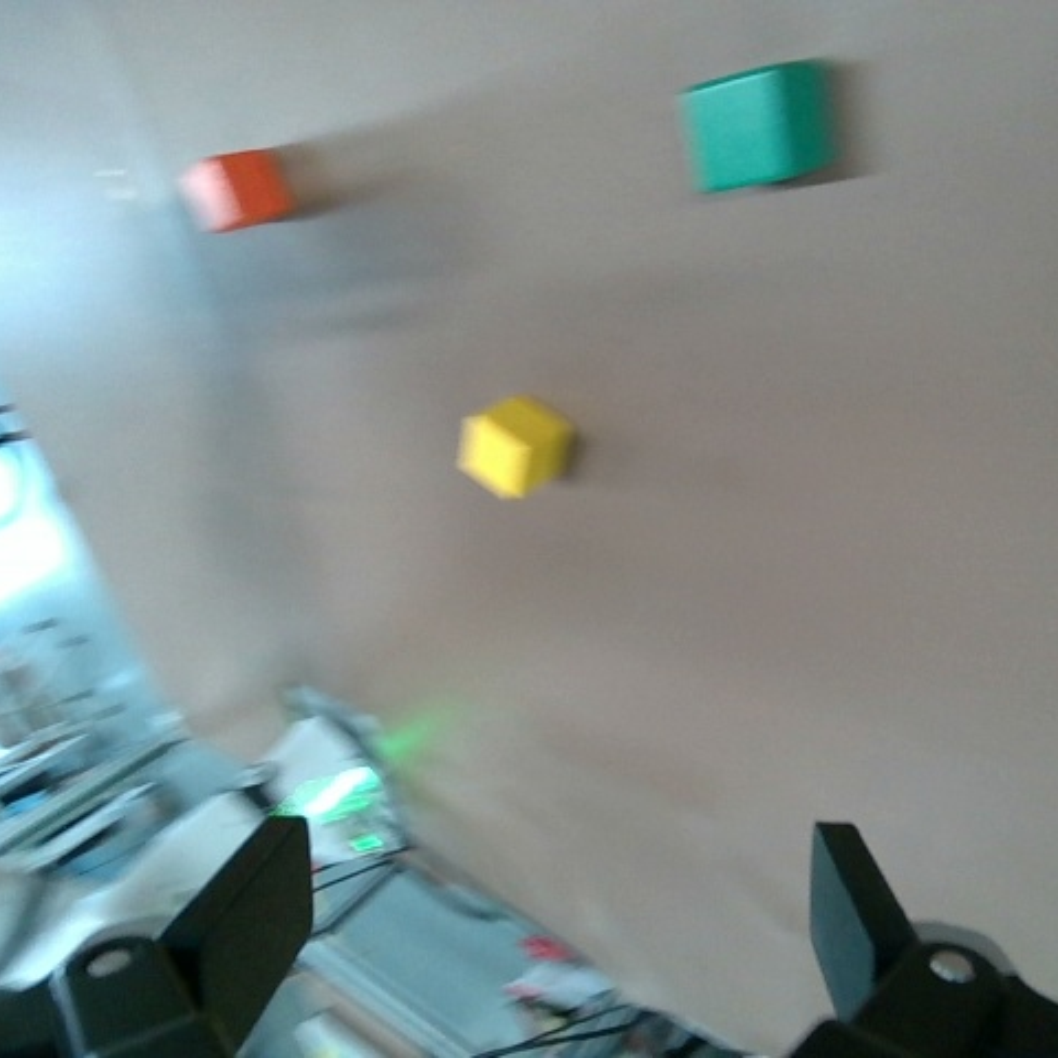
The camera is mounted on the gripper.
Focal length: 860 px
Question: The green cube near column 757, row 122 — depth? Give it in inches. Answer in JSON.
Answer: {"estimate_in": 15.3}

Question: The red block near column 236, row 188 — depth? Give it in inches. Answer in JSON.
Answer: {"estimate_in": 26.5}

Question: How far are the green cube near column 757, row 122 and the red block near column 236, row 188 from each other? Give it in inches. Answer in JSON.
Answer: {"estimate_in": 18.7}

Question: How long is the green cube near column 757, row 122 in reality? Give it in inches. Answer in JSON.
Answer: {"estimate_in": 2.9}

